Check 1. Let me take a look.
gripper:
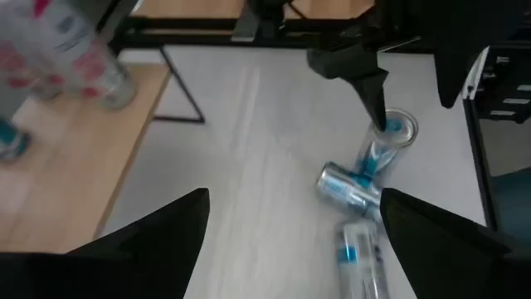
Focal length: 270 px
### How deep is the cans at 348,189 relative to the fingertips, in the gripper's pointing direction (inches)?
Roughly 9 inches.

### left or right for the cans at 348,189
Right.

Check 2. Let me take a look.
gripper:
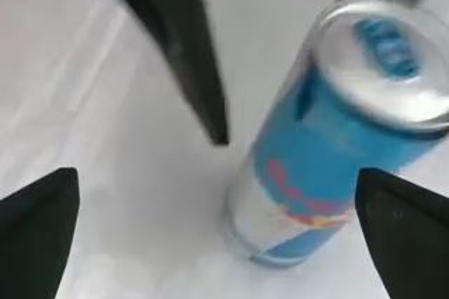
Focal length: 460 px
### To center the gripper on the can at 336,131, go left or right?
Pretty sure it's right.

